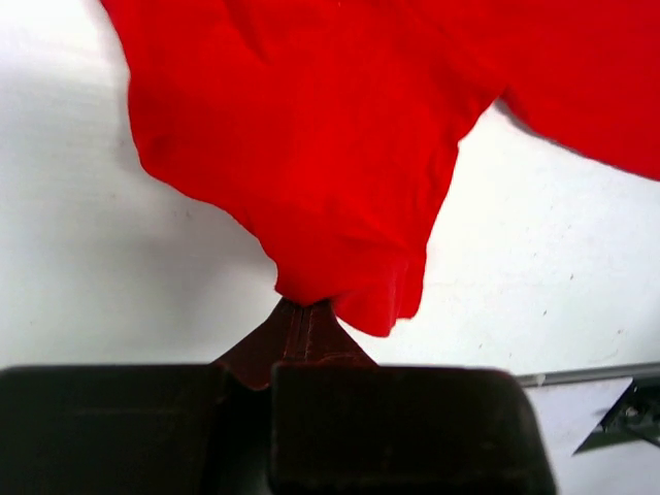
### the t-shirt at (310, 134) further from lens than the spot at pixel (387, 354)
No.

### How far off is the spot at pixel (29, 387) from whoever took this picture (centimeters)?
Roughly 3.4 cm from the viewpoint.

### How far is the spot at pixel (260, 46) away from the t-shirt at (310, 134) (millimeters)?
It comes to 42 mm.

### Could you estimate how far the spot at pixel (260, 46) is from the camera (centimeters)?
The depth is 16.7 cm.

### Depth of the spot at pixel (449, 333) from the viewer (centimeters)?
It's roughly 29.8 cm from the lens.

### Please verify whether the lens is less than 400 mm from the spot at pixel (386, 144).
Yes.

